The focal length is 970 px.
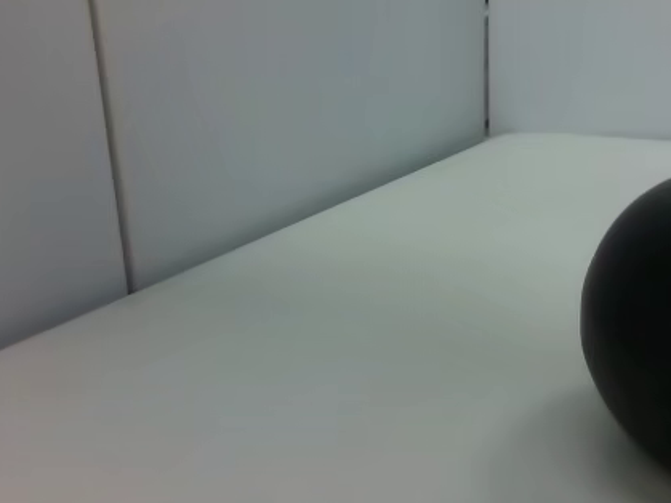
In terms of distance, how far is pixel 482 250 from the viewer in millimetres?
530

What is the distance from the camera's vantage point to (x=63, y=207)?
46.3cm

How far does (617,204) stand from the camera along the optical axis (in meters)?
0.595

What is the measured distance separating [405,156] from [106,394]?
0.374m

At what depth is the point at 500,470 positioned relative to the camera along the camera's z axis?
0.317 m

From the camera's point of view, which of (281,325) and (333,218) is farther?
(333,218)

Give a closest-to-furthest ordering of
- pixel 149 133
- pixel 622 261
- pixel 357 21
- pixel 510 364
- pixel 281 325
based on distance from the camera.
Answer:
pixel 622 261
pixel 510 364
pixel 281 325
pixel 149 133
pixel 357 21

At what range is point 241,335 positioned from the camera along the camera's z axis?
44.0cm

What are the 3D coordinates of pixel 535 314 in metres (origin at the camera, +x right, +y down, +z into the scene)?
(0.090, 0.028, 0.439)

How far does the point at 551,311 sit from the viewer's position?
1.448 ft

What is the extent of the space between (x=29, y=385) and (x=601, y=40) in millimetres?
522

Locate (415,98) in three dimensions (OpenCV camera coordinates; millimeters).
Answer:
(58, -111, 711)

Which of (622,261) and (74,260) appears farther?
(74,260)

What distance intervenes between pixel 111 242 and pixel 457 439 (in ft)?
0.752

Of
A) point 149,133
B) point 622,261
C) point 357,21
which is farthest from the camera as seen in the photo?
point 357,21

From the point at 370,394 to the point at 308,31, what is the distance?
0.293 meters

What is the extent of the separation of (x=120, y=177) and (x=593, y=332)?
10.70 inches

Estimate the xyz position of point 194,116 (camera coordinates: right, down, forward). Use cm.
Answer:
(-7.6, -7.3, 52.6)

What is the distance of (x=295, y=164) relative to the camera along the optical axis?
60.4cm

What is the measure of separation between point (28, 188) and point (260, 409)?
0.161m

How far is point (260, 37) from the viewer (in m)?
0.560

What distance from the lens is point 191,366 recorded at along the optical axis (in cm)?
41.1

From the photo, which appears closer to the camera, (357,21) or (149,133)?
(149,133)
